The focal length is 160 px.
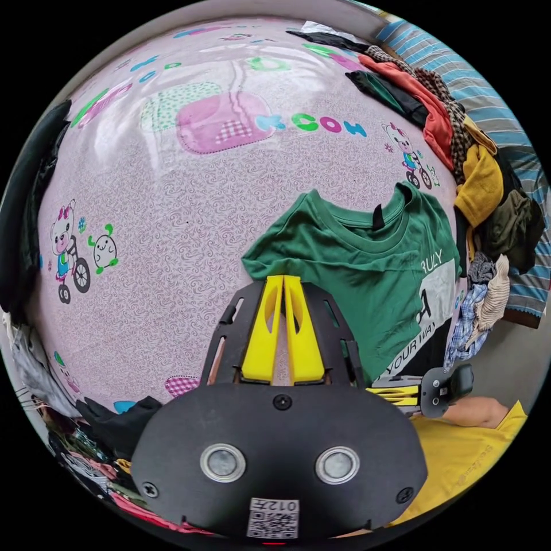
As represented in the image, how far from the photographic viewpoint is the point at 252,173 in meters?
0.15

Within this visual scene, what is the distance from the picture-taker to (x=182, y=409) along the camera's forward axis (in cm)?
4.0

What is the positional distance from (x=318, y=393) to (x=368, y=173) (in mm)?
264

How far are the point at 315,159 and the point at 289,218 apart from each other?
9.7 cm

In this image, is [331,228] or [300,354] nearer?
[300,354]

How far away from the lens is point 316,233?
16.9 cm

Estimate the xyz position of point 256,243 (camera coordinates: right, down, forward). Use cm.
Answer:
(-2.1, -3.7, 16.0)

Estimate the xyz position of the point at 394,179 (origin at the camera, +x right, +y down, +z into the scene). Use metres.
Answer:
(0.192, -0.167, 0.194)

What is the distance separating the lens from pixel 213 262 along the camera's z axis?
6.11 inches

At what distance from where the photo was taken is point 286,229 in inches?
6.31

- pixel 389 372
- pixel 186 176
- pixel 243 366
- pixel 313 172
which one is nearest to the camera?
pixel 243 366

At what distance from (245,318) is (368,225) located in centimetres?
19.2

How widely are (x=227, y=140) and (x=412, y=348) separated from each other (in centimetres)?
47.0

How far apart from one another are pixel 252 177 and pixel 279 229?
6.7 centimetres

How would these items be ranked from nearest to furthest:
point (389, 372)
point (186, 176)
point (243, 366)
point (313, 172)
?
point (243, 366), point (186, 176), point (313, 172), point (389, 372)

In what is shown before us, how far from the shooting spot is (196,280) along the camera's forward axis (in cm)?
15.3

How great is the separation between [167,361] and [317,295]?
19.3 cm

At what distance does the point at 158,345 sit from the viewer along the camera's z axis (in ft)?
0.50

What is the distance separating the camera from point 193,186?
0.14m

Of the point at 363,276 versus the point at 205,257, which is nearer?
the point at 205,257

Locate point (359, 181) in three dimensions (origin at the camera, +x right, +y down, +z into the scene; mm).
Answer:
(112, -135, 181)

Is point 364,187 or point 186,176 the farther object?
point 364,187

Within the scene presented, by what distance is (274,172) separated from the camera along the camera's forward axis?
0.16m
